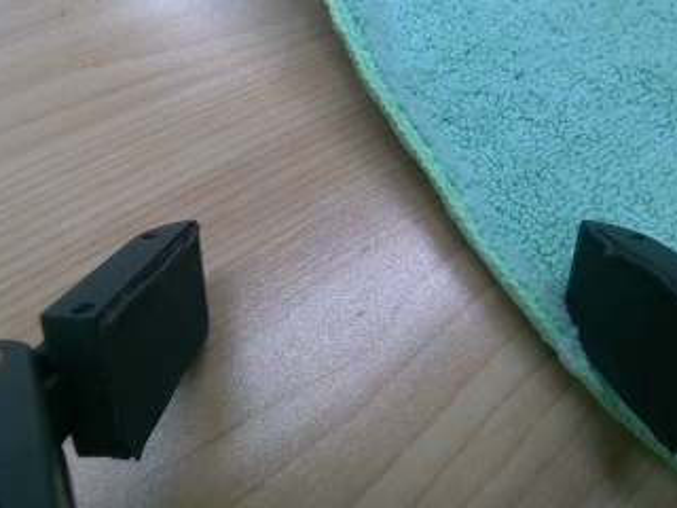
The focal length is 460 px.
Depth of pixel 123,398 from the viewer?
A. 6.5 centimeters
B. 4.3 centimeters
A.
Are the camera and pixel 536,327 separated by more than 6 centimeters?
A. No
B. Yes
B.
If you stretched a string from pixel 123,398 straight to pixel 580,56, how long would it be?
A. 7.1 centimeters
B. 3.6 centimeters
C. 13.8 centimeters
C.
Given 20 centimeters, is pixel 525,106 nearer the camera than that?
A. No
B. Yes
B.
Range to pixel 369,221?
A. 21.8 centimeters
B. 42.1 centimeters
C. 81.4 centimeters
D. 11.3 centimeters
D.
Estimate the distance from the camera to pixel 447,267.
A. 23.4 centimeters
B. 4.9 centimeters
C. 2.2 centimeters
D. 10.7 centimeters
D.
